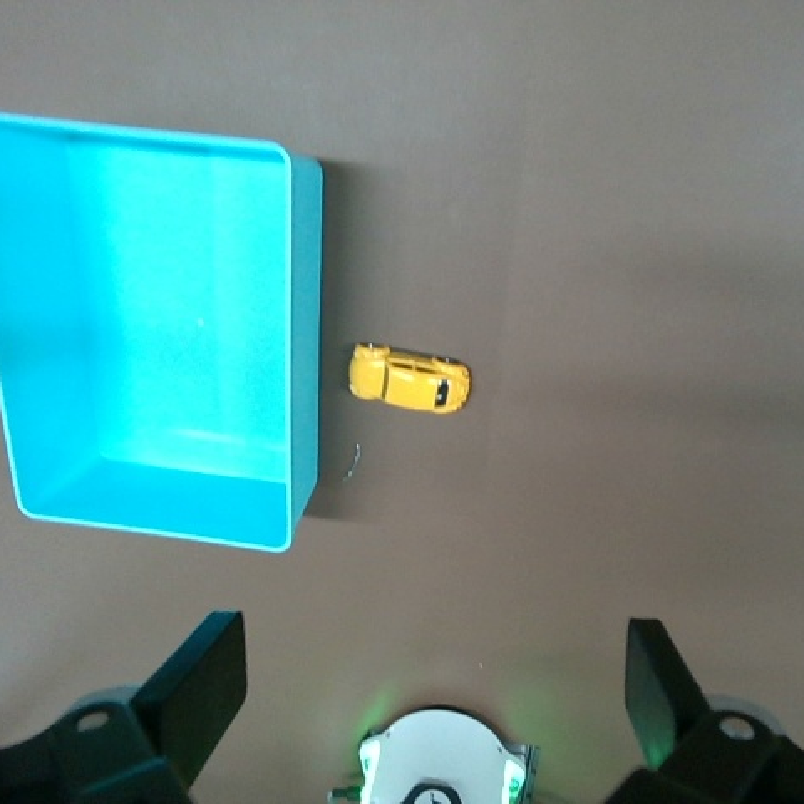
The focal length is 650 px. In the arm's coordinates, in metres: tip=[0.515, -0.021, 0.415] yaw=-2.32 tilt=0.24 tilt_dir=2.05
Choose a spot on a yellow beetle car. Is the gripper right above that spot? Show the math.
Yellow beetle car: at (411, 381)
Spot straight below the gripper: (505, 329)
Error right in the picture ≈ -0.078 m
Error up in the picture ≈ -0.037 m
Picture right, in the arm's axes = (cos(yaw), sin(yaw)) = (cos(-2.32), sin(-2.32)) = (-0.681, -0.732)
Picture up, in the arm's axes = (-sin(yaw), cos(yaw)) = (0.732, -0.681)
Move = error right · picture right + error up · picture up = -0.078 · (-0.681, -0.732) + (-0.037) · (0.732, -0.681) = (0.026, 0.082) m
Target = tip + move = (0.515, -0.021) + (0.026, 0.082) = (0.541, 0.061) m
Length of the move = √(0.026² + 0.082²) = 0.086 m
Lined up (within 0.02 m)? 0.086 ≥ 0.02, so no
